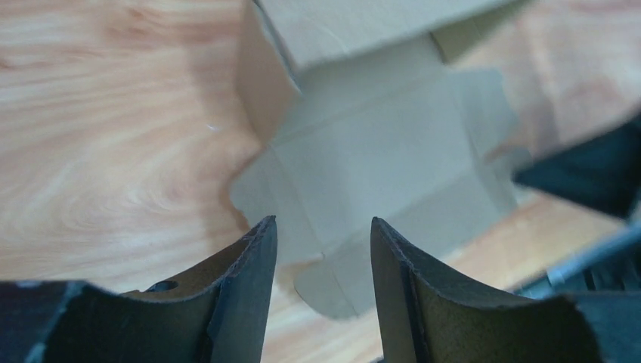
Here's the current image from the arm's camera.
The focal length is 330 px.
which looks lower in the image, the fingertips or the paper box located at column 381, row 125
The fingertips are lower in the image.
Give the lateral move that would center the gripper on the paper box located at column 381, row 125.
Estimate: 0.046m right.
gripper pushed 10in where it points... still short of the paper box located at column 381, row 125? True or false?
False
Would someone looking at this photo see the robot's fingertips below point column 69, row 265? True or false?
False.
